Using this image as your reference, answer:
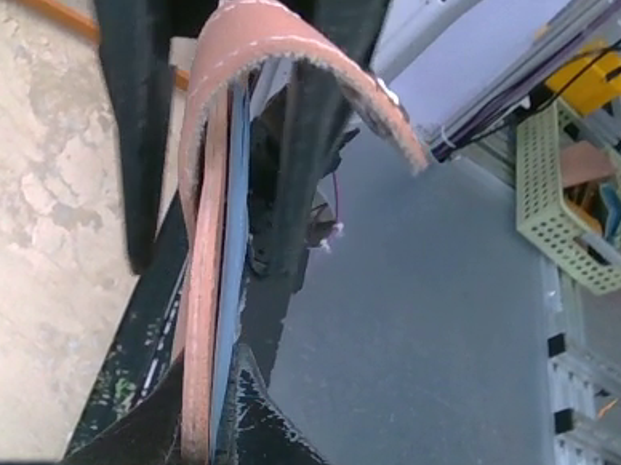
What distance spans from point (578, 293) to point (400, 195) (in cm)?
36.0

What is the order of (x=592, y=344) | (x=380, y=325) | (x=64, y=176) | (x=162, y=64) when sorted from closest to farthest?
(x=162, y=64) → (x=64, y=176) → (x=380, y=325) → (x=592, y=344)

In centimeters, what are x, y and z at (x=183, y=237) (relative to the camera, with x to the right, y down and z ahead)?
(-13.0, 0.5, 62.4)

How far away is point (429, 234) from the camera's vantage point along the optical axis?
86.0cm

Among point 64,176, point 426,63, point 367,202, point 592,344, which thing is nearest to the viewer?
point 64,176

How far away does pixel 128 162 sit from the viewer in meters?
0.138

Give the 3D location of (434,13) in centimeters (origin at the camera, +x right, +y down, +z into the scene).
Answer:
(9.4, -16.7, 49.0)

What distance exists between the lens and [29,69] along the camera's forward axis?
609 mm

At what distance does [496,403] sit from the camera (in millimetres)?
767

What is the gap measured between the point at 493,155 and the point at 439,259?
1.048 feet

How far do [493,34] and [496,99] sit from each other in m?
0.091

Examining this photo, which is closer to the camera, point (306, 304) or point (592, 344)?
point (306, 304)

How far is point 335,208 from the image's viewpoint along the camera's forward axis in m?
0.766

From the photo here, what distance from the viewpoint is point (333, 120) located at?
0.141 m

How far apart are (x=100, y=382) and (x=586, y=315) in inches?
30.57

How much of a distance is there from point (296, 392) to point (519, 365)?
0.368 meters

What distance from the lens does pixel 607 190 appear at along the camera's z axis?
1.059m

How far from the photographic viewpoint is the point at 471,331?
807 mm

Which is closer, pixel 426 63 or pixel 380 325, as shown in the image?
pixel 380 325

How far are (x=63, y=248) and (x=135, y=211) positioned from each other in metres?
0.431

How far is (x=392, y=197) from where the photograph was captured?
0.851 m

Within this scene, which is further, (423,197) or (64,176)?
(423,197)

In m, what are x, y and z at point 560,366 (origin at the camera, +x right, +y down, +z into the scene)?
(0.344, 0.186, 0.882)
